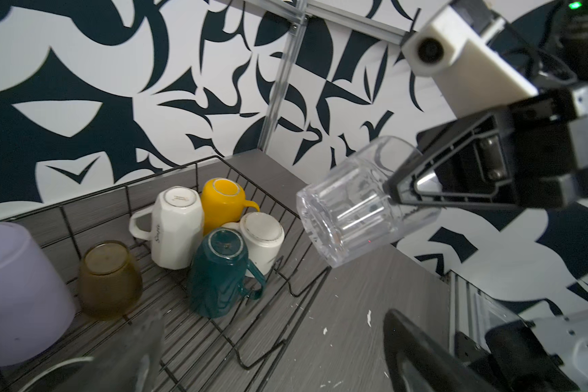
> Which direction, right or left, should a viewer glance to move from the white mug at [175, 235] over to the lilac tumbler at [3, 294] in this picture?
left
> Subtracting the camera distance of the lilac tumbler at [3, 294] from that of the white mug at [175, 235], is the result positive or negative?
positive
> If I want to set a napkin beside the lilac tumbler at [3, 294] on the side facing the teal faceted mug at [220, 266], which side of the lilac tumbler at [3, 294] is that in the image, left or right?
right
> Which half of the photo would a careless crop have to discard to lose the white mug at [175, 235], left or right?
left
